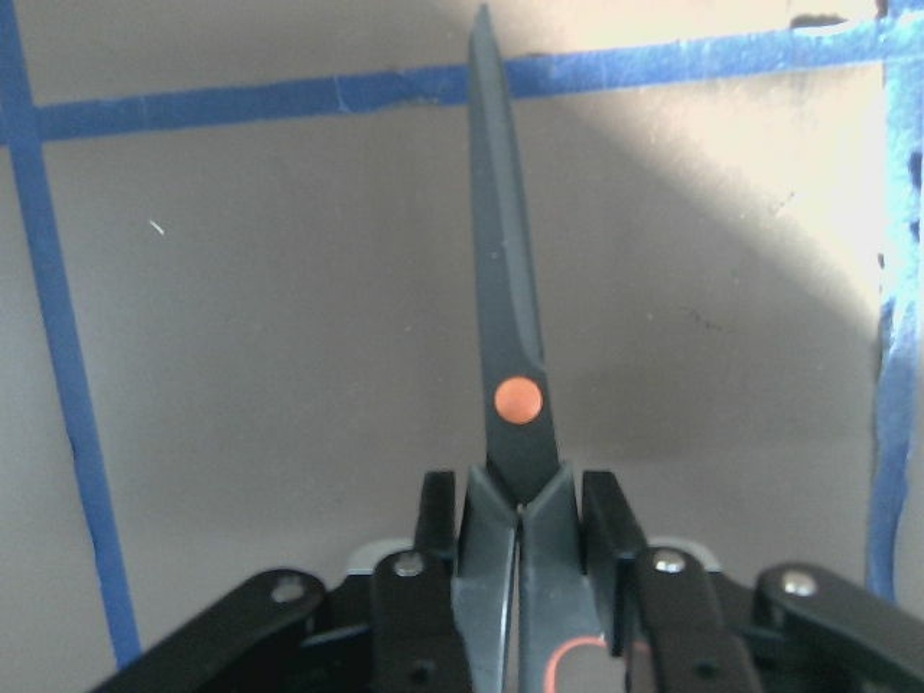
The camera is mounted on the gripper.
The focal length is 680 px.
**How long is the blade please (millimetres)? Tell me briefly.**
Measured along its longest side, the blade is about 97 millimetres.

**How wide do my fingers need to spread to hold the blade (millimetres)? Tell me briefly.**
The blade is roughly 11 millimetres across.

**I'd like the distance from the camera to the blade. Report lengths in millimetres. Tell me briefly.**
In camera coordinates, the blade has a depth of 141 millimetres.

